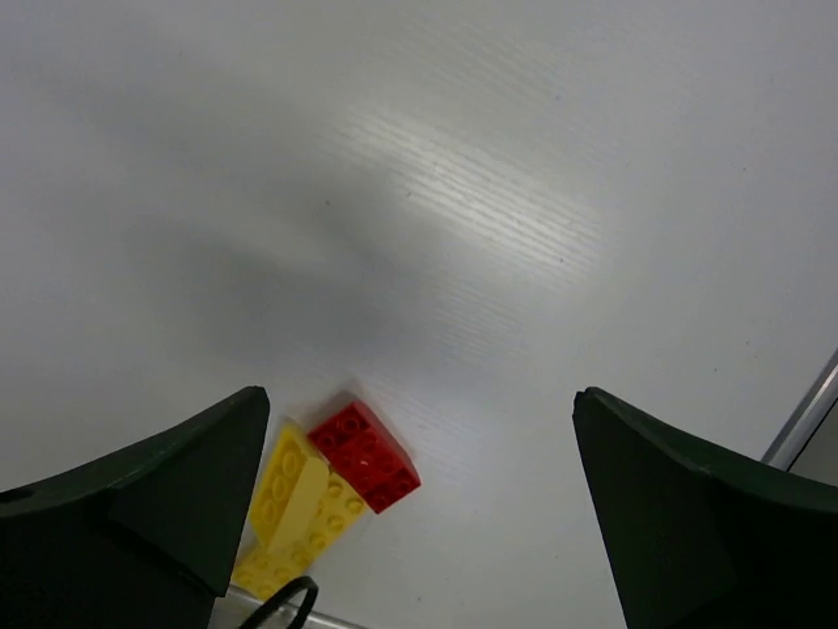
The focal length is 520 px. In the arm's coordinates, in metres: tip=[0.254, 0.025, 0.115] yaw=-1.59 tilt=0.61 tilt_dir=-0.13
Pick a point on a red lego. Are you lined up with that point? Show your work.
Red lego: pixel (362, 451)
Where the gripper would land, going straight down: (401, 299)
Offset right in the image ~ -0.024 m
Offset up in the image ~ -0.077 m
Image right, in the arm's axes = (cos(yaw), sin(yaw)) = (cos(-1.59), sin(-1.59)) = (-0.019, -1.000)
Image up, in the arm's axes = (-sin(yaw), cos(yaw)) = (1.000, -0.019)
Move = offset right * image right + offset up * image up = -0.024 * (-0.019, -1.000) + (-0.077) * (1.000, -0.019) = (-0.077, 0.025) m
Goal = tip + move = (0.254, 0.025) + (-0.077, 0.025) = (0.177, 0.050) m
Length of the move = sqrt((-0.077)**2 + 0.025**2) = 0.081 m
Lined up (within 0.02 m)? 0.081 >= 0.02, so no
